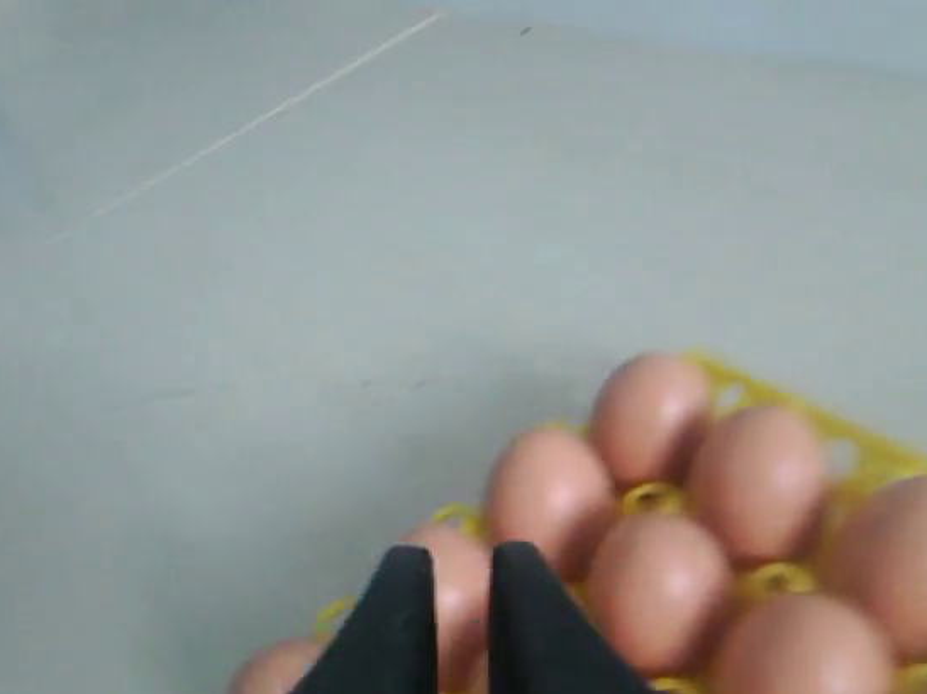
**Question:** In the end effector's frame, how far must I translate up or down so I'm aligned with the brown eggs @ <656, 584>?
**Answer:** Down: 6.4 cm

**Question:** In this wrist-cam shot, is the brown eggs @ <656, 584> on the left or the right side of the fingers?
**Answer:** Right

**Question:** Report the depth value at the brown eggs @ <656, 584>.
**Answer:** Approx. 23.4 cm

